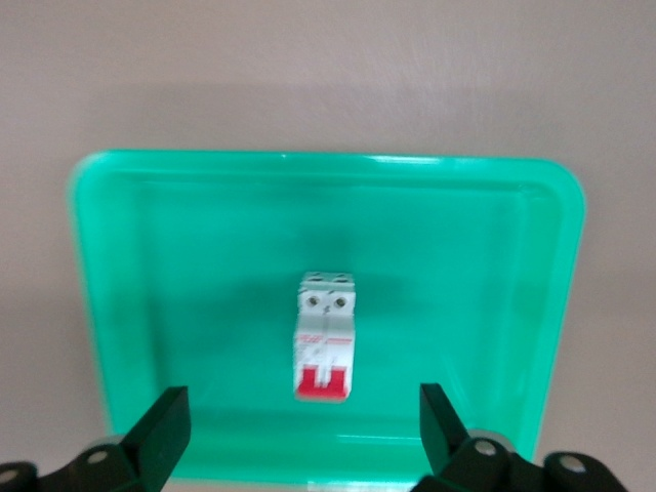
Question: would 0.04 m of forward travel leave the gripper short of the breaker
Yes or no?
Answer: yes

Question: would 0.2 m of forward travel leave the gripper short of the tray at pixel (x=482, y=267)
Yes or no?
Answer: no

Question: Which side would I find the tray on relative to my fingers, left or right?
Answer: right

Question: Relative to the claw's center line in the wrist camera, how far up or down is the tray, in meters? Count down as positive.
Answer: -0.030

